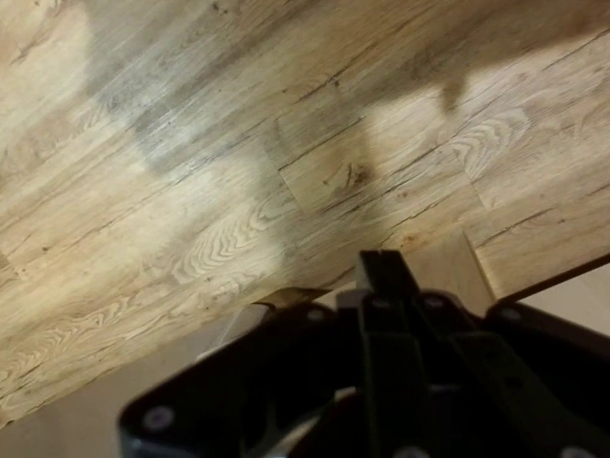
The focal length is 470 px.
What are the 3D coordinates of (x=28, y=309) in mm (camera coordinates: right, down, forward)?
(-618, 180, 1025)

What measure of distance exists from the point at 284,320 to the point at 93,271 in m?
0.957

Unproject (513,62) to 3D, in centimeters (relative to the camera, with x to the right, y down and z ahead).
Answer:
(32.8, -26.3, 74.4)

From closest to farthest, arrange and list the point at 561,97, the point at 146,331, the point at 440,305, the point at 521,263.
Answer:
the point at 440,305, the point at 561,97, the point at 521,263, the point at 146,331

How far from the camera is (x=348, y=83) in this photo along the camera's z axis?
2.559 ft

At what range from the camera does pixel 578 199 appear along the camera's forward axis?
785mm

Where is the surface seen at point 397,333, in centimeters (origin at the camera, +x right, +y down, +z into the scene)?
(2.1, 2.4, 10.8)

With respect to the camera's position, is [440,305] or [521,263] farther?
[521,263]

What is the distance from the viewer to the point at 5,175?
93.4 centimetres

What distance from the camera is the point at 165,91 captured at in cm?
82.5

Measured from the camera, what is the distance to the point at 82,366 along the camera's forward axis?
3.433 feet

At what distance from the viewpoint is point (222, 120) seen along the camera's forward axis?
0.825m

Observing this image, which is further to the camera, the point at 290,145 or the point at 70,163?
the point at 70,163

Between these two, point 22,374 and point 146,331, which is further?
point 22,374

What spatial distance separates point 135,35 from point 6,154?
375 millimetres

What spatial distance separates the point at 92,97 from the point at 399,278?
33.99 inches

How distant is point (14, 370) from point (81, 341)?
0.701ft

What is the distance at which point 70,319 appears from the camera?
101.2cm

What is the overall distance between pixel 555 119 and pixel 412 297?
0.752m

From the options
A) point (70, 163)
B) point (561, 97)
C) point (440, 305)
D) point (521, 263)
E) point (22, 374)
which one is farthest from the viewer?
point (22, 374)

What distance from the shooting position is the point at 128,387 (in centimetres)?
84.5

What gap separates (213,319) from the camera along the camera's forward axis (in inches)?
37.39

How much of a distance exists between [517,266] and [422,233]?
172 mm
